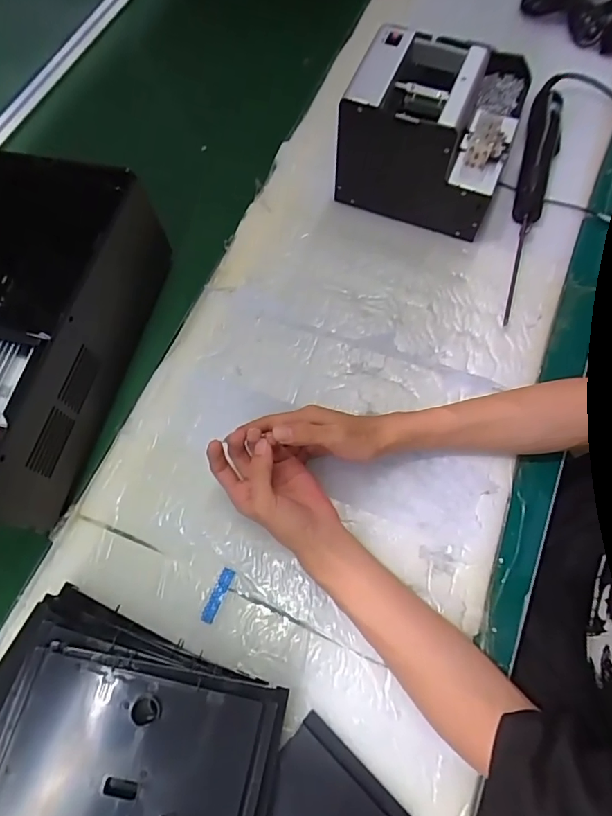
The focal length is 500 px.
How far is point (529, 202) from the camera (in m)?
0.579
